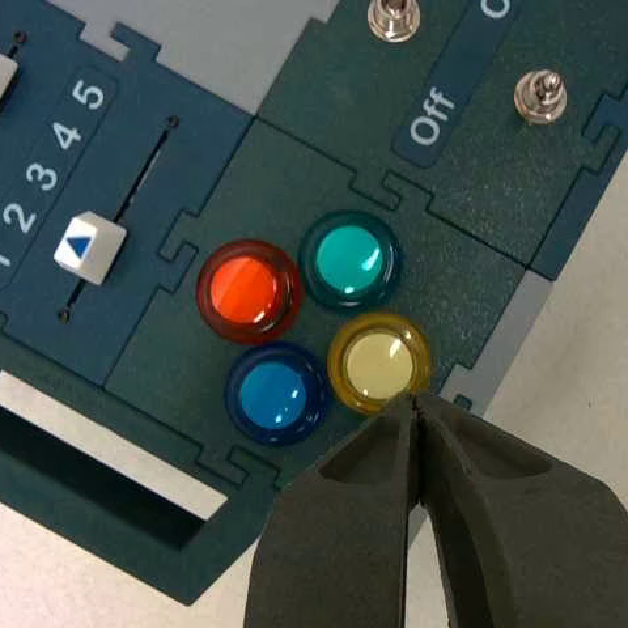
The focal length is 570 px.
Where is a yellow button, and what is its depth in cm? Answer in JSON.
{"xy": [378, 363], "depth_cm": 17.3}
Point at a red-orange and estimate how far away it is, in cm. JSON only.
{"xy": [247, 289], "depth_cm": 17.3}
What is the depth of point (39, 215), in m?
0.181
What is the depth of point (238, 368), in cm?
17.6
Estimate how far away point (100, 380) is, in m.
0.180
